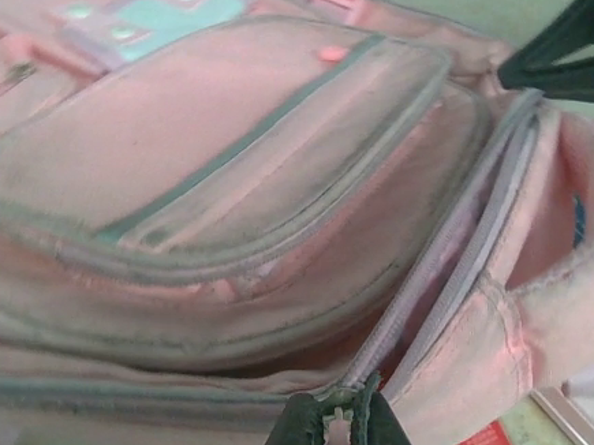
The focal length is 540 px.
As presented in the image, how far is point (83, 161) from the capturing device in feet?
0.874

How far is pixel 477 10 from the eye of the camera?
1.704 feet

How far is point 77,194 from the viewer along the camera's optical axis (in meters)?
0.253

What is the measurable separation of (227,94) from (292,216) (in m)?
0.093

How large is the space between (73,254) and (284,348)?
10.1 cm

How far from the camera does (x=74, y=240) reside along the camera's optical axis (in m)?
0.234

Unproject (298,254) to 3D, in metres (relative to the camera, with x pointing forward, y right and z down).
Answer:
(0.233, 0.001, 0.014)

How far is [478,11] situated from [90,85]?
386mm

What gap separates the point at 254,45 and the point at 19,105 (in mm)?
130

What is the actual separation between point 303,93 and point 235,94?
3.7 centimetres

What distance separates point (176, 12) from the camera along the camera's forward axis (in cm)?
33.8

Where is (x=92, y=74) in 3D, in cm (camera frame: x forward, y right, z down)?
(30.1, -11.2, -8.1)

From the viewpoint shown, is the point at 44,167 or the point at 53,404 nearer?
the point at 53,404

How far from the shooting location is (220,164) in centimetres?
26.9

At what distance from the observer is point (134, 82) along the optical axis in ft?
0.973

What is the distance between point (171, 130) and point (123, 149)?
26mm

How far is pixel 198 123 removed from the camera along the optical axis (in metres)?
0.285

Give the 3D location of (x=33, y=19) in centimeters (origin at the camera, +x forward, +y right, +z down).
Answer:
(32.5, -15.4, -11.9)

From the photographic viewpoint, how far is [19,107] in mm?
289
